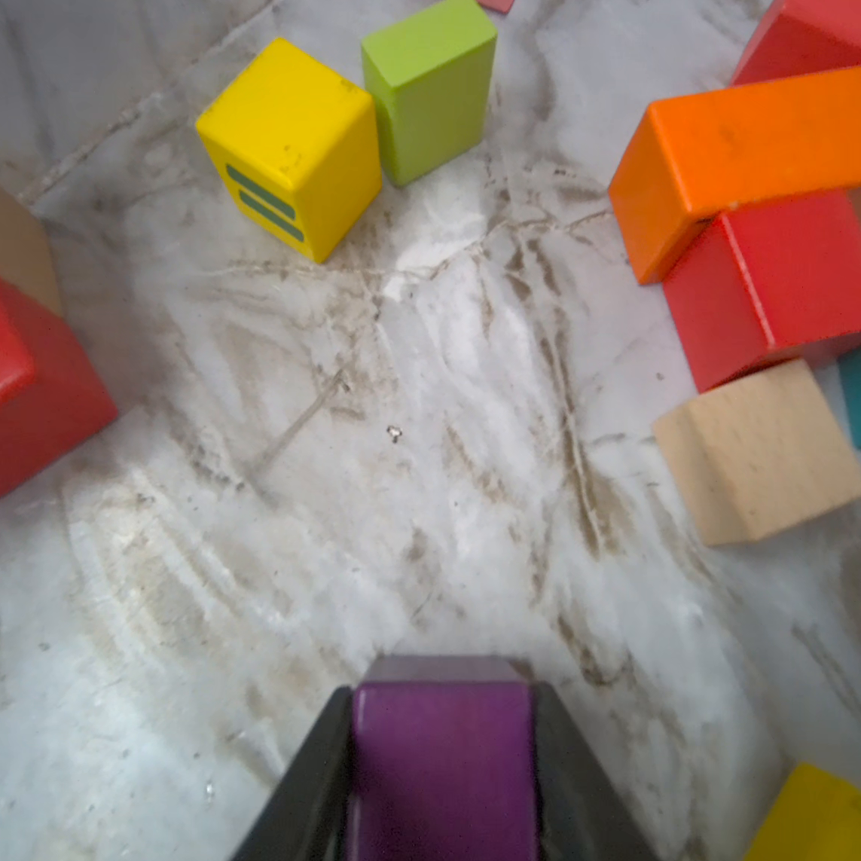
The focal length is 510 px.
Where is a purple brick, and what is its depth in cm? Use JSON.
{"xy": [441, 801], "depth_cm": 7.8}
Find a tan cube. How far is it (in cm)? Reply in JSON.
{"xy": [758, 453], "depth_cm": 10.4}
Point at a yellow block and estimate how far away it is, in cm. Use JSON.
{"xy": [285, 129], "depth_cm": 10.9}
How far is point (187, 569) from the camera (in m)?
0.113
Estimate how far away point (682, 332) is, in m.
0.128
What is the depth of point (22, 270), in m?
0.115
